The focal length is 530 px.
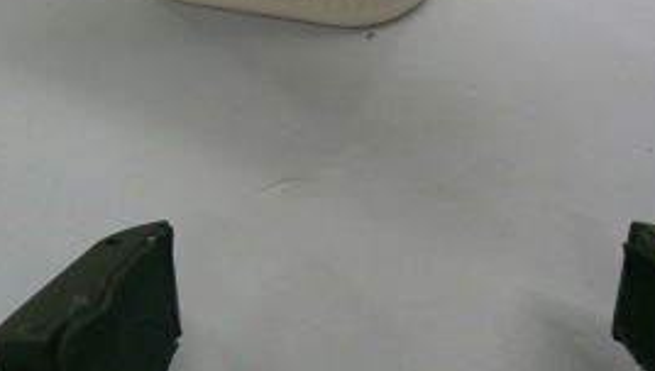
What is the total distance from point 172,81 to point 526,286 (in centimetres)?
10.8

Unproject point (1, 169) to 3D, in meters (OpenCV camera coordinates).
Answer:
(-0.084, -0.004, 0.140)

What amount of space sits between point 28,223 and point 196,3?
8.0 centimetres

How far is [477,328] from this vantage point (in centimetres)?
10.8

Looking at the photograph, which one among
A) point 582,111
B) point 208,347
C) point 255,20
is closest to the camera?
point 208,347

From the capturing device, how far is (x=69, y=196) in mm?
134

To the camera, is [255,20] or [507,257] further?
[255,20]

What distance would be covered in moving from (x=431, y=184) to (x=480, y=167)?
13 millimetres

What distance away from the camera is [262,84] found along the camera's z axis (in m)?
0.149

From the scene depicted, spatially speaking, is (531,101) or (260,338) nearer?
(260,338)

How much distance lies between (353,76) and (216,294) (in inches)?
2.76

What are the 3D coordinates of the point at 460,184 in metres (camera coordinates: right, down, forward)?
(0.032, 0.000, 0.128)

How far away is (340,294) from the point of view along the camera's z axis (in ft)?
0.377

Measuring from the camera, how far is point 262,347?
4.32 inches

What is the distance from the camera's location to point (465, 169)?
0.130 meters

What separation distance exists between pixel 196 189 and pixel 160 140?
0.019m

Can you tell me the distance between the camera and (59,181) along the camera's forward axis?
136 millimetres

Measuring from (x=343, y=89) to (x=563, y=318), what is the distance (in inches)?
3.15

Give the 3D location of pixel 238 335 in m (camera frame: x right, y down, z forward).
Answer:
(-0.019, 0.032, 0.111)

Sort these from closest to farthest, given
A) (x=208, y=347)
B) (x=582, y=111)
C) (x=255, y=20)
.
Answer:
1. (x=208, y=347)
2. (x=582, y=111)
3. (x=255, y=20)

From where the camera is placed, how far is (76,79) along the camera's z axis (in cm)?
15.5

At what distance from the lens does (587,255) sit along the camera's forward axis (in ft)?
0.379
